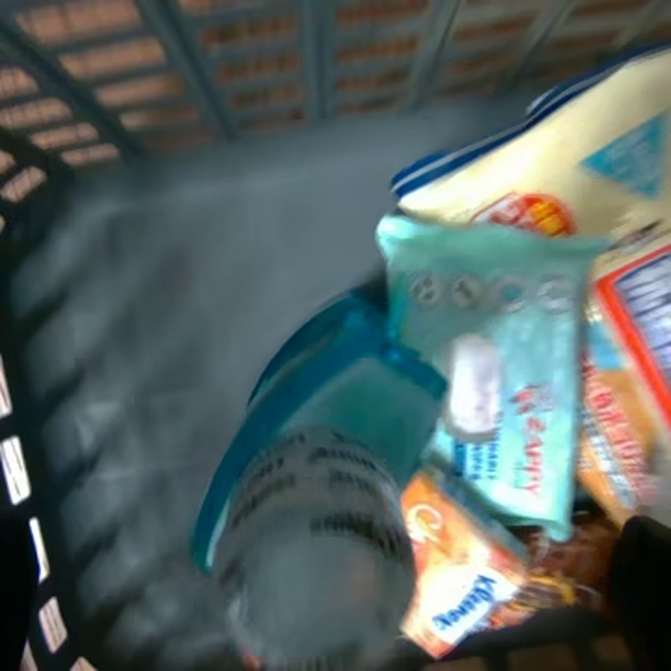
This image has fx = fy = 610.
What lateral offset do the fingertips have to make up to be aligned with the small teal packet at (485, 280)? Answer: Right 64 millimetres.
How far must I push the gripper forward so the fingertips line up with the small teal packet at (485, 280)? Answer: 143 millimetres.
